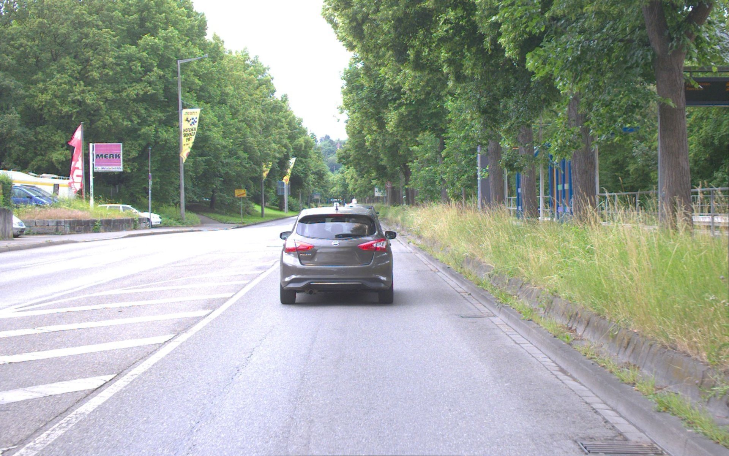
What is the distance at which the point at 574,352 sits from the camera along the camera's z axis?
12.5 metres

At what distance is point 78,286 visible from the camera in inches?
966

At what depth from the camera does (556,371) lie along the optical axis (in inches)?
481

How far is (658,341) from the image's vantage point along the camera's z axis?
434 inches

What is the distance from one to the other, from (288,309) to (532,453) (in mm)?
11542

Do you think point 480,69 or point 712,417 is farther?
point 480,69

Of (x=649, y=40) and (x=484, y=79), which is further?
(x=484, y=79)

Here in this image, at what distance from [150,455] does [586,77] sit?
43.1 feet

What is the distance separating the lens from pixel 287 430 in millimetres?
8870

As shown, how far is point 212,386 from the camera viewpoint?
11.0m

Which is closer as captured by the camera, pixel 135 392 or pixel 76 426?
pixel 76 426

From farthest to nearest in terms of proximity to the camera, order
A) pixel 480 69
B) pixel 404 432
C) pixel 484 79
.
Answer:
pixel 484 79, pixel 480 69, pixel 404 432

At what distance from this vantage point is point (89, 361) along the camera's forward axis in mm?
12694

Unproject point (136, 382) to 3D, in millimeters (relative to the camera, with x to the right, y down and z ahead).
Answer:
(-1940, 1361, 11177)

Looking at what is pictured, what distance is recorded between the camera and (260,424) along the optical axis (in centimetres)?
917

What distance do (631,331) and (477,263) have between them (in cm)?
1688

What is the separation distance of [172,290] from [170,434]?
14.6m

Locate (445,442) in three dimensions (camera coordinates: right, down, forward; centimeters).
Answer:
(55, 143, 855)

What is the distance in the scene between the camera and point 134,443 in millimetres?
8315

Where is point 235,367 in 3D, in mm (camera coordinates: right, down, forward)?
(-1189, 1351, 12279)

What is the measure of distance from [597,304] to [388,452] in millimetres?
6291

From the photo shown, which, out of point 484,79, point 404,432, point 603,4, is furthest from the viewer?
point 484,79

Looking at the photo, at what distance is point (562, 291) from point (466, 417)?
277 inches
